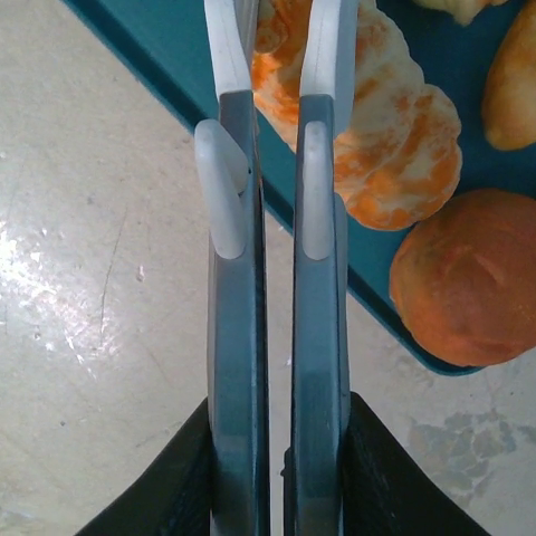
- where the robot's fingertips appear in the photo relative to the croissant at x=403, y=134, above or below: below
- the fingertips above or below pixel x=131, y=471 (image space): above
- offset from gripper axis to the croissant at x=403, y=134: right 4 centimetres and up 4 centimetres
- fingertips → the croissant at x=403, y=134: 10 centimetres
